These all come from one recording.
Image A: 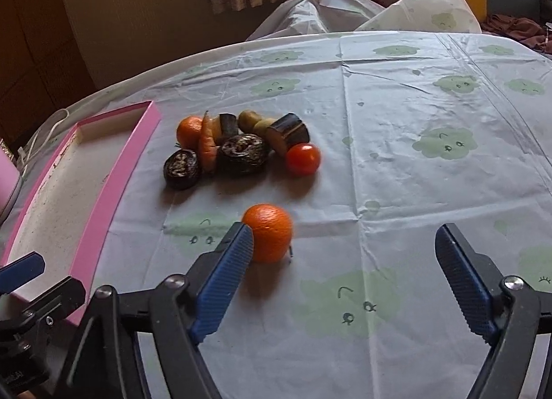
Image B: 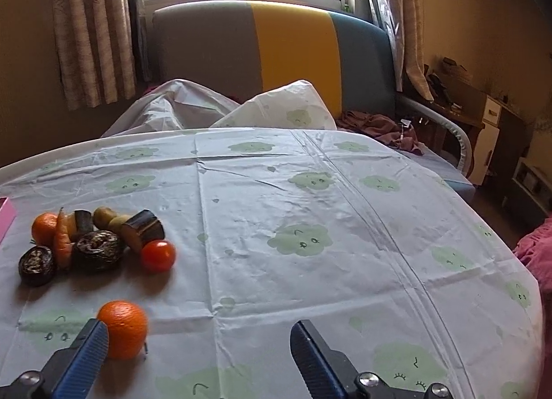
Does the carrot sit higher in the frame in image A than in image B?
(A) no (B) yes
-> B
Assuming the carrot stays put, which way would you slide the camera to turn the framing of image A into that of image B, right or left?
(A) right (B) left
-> A
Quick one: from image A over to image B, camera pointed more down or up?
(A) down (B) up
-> B
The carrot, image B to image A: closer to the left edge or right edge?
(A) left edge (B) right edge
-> B
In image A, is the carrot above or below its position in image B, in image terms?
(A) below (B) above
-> B
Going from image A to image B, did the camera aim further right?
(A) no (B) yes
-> B
